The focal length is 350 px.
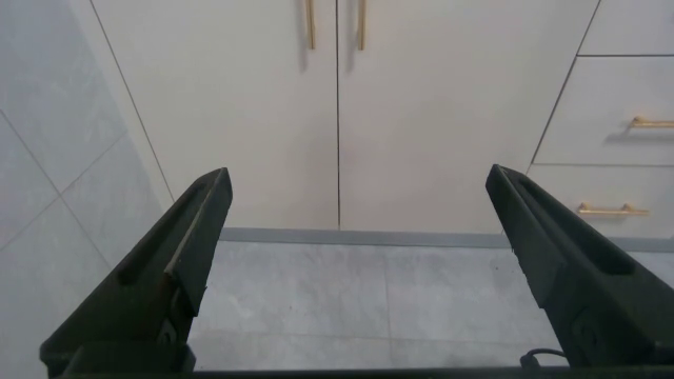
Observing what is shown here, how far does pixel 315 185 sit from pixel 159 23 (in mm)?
450

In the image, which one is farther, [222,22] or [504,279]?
[504,279]

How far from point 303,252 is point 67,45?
2.345ft

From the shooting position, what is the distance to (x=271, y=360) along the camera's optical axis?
77.8 cm

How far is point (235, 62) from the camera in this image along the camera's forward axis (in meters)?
0.635

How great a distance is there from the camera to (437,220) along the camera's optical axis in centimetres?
89.2

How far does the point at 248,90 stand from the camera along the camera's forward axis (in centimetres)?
67.0

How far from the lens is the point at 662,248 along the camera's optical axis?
0.952 meters

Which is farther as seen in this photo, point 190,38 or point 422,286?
point 422,286

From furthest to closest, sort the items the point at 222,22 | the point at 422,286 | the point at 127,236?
1. the point at 422,286
2. the point at 127,236
3. the point at 222,22

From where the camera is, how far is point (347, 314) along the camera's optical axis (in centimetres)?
86.5

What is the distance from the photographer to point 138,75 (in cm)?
65.6

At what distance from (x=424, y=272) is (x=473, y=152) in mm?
378

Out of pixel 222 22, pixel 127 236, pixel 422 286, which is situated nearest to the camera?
pixel 222 22

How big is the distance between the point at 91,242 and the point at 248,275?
1.345 ft

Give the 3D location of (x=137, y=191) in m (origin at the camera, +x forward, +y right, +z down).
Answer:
(0.776, -0.452, -0.010)

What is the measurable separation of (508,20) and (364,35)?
241 millimetres

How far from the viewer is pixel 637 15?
55.5 cm

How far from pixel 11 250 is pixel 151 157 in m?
0.341

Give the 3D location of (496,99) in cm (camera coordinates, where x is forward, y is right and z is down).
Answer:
(65.9, 31.4, -18.7)

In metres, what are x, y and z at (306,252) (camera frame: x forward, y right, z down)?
(1.019, -0.084, 0.169)

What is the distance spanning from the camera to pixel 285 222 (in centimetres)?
91.8

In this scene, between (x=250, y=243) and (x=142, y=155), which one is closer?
(x=142, y=155)
